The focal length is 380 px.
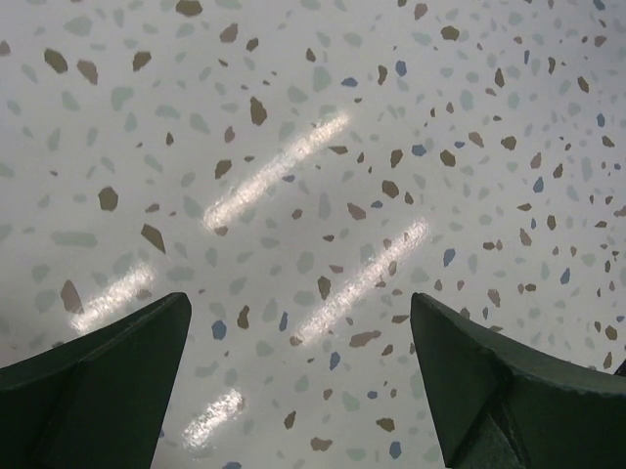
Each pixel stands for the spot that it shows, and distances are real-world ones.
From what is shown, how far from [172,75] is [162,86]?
0.01 m

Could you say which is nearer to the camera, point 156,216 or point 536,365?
point 536,365

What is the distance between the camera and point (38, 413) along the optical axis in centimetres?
6.7

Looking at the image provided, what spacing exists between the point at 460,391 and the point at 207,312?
249mm

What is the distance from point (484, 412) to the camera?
8.4 centimetres

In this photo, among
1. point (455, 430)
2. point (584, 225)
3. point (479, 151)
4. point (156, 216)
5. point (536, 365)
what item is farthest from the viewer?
point (584, 225)

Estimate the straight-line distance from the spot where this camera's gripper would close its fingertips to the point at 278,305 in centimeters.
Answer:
18.2

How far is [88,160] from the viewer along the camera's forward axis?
292 mm

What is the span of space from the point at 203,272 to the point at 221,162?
9.2cm

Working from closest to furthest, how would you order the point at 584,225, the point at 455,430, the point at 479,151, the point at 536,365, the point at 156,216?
the point at 536,365 → the point at 455,430 → the point at 156,216 → the point at 479,151 → the point at 584,225

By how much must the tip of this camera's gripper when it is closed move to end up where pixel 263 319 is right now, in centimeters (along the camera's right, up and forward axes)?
(-3.9, -4.4, 17.3)

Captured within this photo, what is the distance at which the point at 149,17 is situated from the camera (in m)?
0.31

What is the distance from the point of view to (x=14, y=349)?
274 mm

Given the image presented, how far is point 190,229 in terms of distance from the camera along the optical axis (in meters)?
0.31

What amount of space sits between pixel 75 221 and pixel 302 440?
256 mm

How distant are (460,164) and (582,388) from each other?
1.142ft

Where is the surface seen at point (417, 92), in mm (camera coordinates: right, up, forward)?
(95, 142, 370)

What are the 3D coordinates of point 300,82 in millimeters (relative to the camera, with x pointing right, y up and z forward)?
(-17, 139, 339)

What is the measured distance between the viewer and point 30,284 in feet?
0.91

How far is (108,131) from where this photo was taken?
11.67 inches

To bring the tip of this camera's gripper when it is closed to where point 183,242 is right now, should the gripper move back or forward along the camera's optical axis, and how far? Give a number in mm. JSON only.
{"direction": "forward", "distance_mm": 159}

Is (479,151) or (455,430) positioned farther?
(479,151)

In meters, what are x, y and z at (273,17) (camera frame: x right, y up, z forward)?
(-0.041, 0.196, 0.335)

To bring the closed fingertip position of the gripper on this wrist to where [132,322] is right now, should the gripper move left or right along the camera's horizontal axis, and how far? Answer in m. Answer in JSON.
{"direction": "left", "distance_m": 0.044}

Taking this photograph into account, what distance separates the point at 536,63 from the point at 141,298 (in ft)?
1.50

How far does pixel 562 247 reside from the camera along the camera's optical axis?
0.41 m

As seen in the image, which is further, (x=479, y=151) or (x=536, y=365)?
(x=479, y=151)
